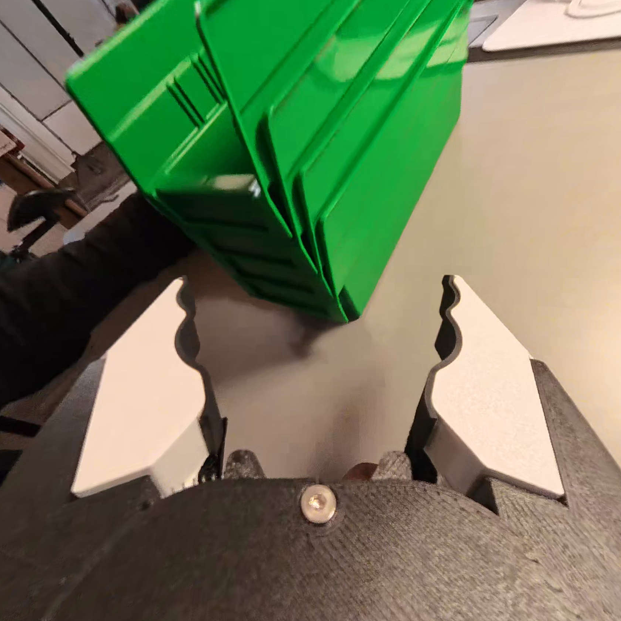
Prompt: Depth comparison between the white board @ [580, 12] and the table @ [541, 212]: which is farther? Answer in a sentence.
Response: Of the two, the white board @ [580, 12] and the table @ [541, 212], the farther is the white board.

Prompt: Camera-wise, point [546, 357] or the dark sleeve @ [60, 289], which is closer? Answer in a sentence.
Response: Between point [546, 357] and the dark sleeve @ [60, 289], the one more in the foreground is point [546, 357].

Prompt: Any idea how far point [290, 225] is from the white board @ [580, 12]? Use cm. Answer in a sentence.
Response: The real-world distance between point [290, 225] and the white board @ [580, 12] is approximately 46.9 centimeters.

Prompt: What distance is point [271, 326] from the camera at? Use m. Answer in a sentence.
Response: Point [271, 326] is at a depth of 0.256 meters.

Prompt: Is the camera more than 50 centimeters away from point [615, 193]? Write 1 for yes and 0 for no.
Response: 0

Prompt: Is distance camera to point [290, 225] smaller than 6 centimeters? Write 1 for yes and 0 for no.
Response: 0

